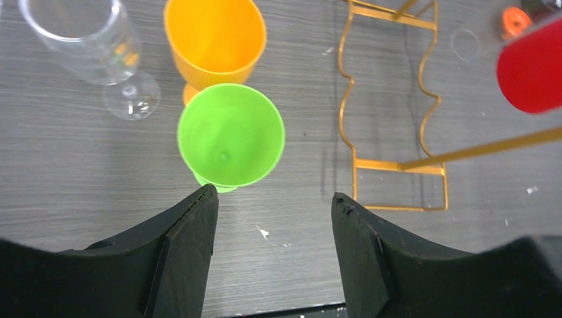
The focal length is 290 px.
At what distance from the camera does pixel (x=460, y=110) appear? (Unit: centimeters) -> 50.1
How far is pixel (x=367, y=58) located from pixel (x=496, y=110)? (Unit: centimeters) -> 27.3
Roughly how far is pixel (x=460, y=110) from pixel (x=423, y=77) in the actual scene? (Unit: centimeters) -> 9.1
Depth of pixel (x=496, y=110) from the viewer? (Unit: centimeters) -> 52.4
